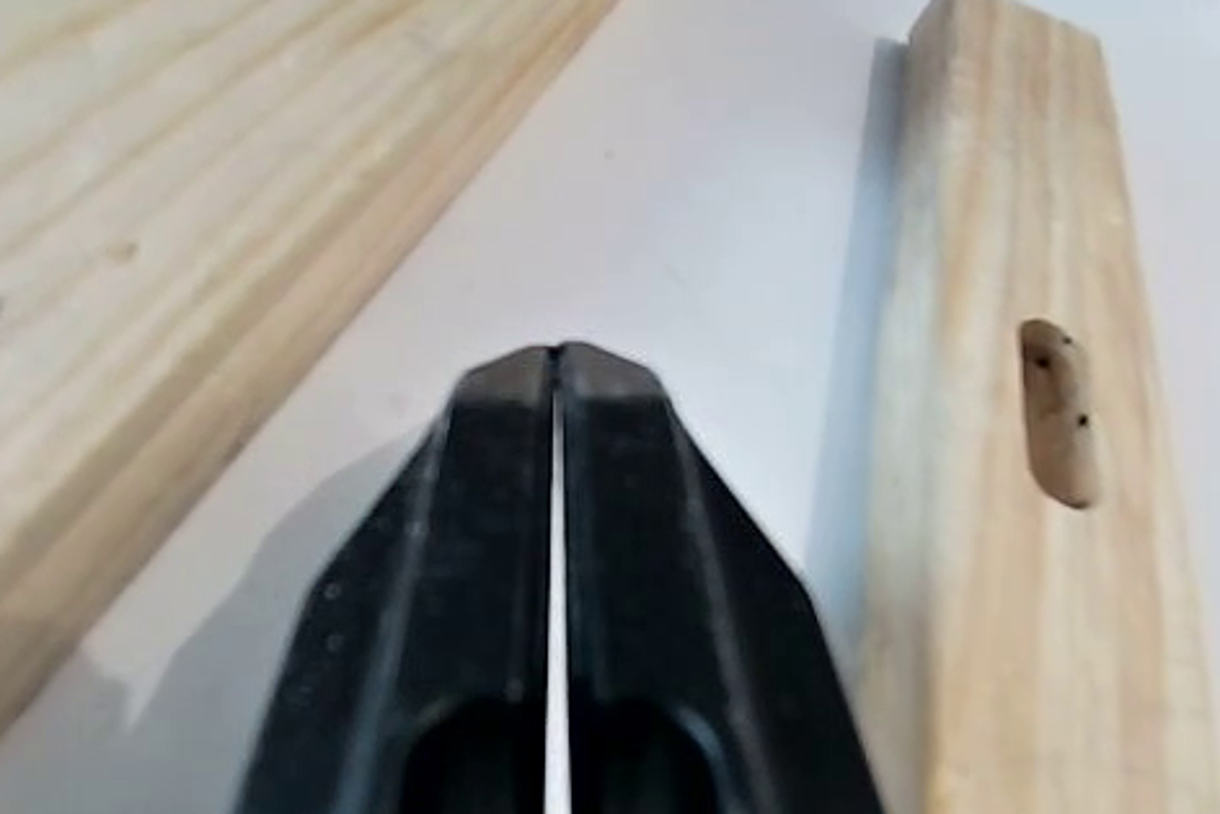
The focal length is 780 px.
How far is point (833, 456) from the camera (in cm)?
12.6
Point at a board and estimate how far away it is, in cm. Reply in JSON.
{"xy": [1035, 693], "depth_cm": 9.1}
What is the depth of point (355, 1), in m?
0.12
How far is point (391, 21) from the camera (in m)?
0.12
